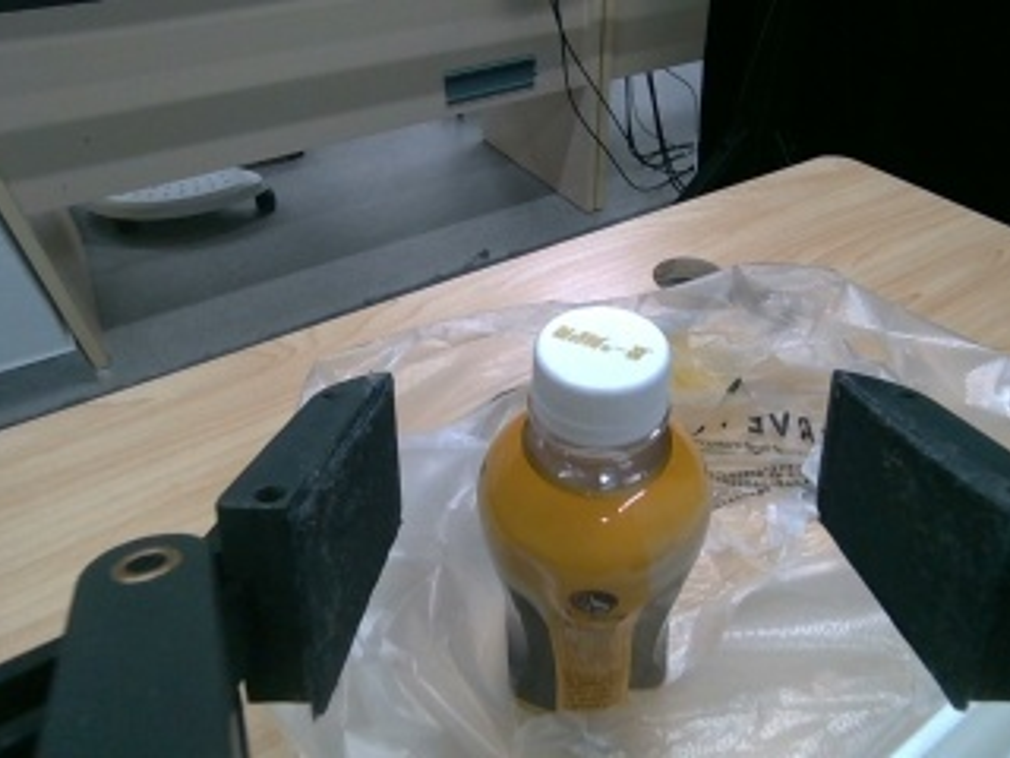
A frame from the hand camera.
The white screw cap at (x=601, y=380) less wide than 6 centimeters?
yes

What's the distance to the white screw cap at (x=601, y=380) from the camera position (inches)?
Roughly 5.5 inches.

